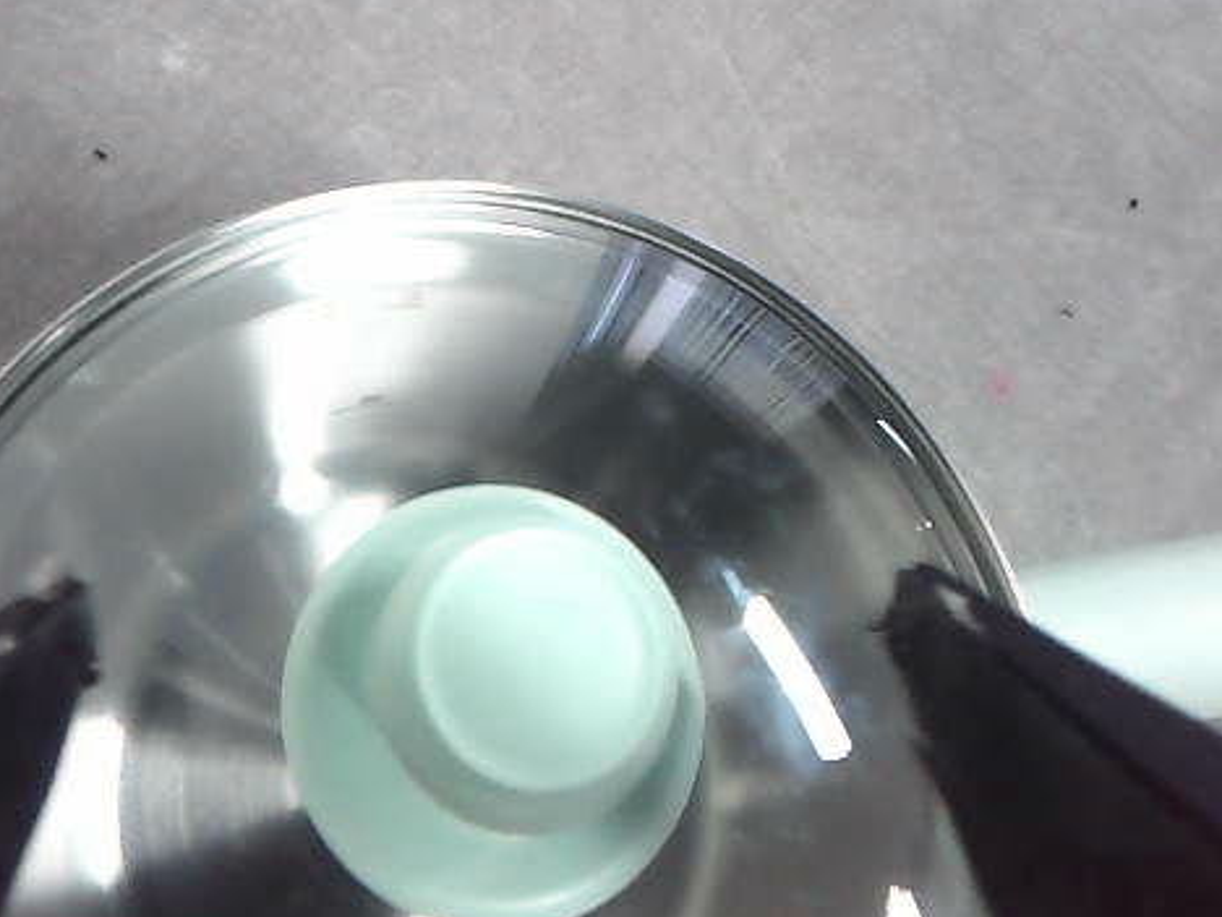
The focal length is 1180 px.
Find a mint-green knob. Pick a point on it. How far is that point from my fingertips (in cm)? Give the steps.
Where the fingertips would meet: pixel (504, 607), depth ~ 12.3 cm
Mint-green knob: pixel (494, 685), depth ~ 11.9 cm
Ahead = object depth - fingertip depth = 11.9 - 12.3 = -0.4 cm
Right of the fingertips ~ -0.1 cm
Down from the fingertips ~ 0.7 cm
Straight-line distance = sqrt(ahead**2 + right**2 + down**2) = sqrt((-0.4)**2 + (-0.1)**2 + 0.7**2) = 0.8 cm
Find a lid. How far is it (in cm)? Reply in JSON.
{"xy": [688, 479], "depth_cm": 18.7}
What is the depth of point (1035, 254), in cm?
37.3
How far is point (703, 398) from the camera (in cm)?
19.0
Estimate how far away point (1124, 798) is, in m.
0.083
